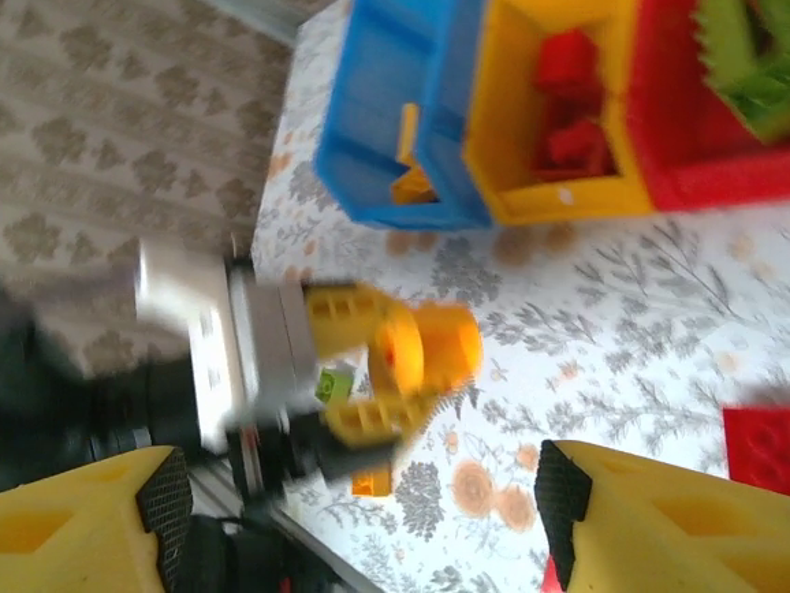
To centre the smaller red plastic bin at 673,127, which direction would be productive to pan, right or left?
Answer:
right
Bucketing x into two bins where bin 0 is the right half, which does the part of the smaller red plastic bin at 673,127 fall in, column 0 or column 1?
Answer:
column 0
